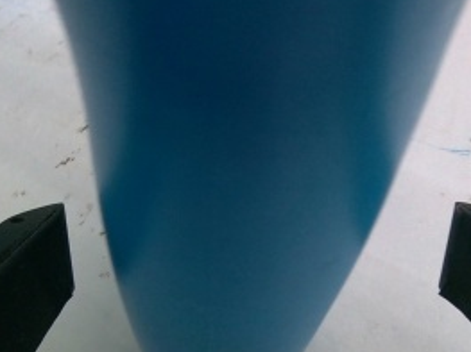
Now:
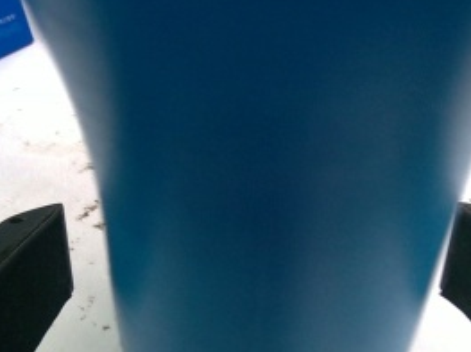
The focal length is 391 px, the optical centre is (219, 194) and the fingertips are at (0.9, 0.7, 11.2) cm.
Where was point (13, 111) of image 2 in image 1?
[15, 17]
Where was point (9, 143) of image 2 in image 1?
[12, 50]
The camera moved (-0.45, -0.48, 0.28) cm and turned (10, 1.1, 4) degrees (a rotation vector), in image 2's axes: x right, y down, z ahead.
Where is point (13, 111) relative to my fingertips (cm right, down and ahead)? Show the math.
Same point in image 1: (15, 17)
Lens distortion: small
Corrected for the turn = (15, 17) rotated by (-10, -1.1, -4) degrees = (8, 106)
Disparity in x = 8 - 13 = -5 px, too small to triangulate
Estimated depth ≈ 26.9 cm
Right of the camera = (x - centre x) * depth / focal length = (13 - 219) * 26.9 / 391 = -14.2 cm
Down from the camera = (y - centre y) * depth / focal length = (111 - 194) * 26.9 / 391 = -5.7 cm
Offset = (right, down, depth) - fingertips = (-14.2, -5.7, 26.9) - (0.9, 0.7, 11.2) = (-15.1, -6.4, 15.7) cm
Is that point where the fingertips would close? no
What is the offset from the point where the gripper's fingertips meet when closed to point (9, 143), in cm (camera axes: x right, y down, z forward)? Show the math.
Same point in image 1: (12, 50)
Lens distortion: small
Corrected for the turn = (12, 50) rotated by (-10, -1.1, -4) degrees = (5, 137)
Disparity in y = 137 - 143 = -6 px, too small to triangulate
Estimated depth ≈ 24.1 cm
Right of the camera = (x - centre x) * depth / focal length = (9 - 219) * 24.1 / 391 = -12.9 cm
Down from the camera = (y - centre y) * depth / focal length = (143 - 194) * 24.1 / 391 = -3.1 cm
Offset = (right, down, depth) - fingertips = (-12.9, -3.1, 24.1) - (0.9, 0.7, 11.2) = (-13.8, -3.8, 12.9) cm
Is that point where the fingertips would close? no
